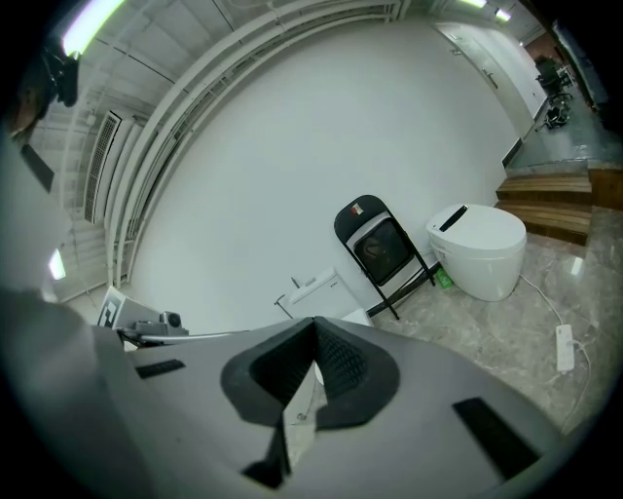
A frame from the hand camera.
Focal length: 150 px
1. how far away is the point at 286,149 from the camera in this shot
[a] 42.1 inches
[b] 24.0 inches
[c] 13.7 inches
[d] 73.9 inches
a
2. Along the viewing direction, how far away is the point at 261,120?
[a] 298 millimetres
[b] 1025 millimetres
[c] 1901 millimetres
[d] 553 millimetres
b
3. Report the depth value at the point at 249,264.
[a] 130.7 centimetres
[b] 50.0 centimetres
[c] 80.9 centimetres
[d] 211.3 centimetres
a
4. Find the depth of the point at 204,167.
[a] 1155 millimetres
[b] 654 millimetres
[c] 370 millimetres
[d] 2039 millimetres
a
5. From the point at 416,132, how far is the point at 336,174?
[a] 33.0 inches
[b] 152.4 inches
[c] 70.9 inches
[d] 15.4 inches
a
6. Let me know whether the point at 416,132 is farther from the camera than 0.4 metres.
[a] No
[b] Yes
b
